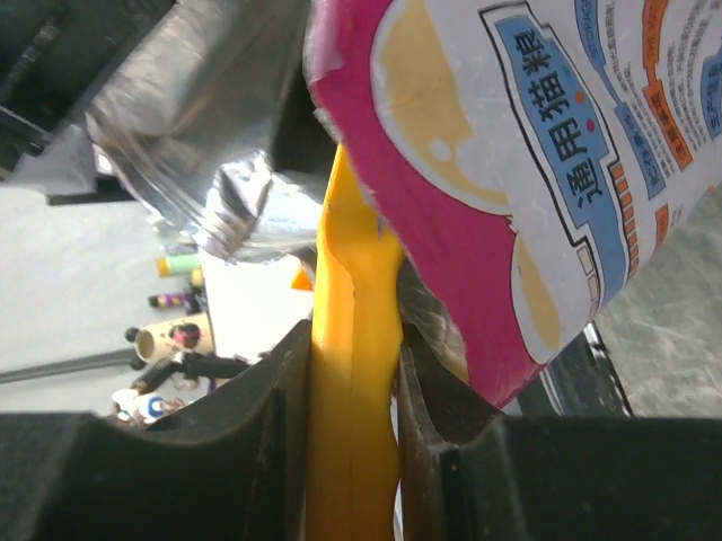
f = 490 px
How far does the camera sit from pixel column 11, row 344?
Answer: 2.38 metres
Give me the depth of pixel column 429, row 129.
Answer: 0.11 metres
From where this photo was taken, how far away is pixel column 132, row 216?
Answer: 2.70 metres
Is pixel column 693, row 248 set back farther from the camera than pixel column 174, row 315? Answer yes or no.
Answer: no
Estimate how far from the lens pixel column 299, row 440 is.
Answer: 0.10 metres
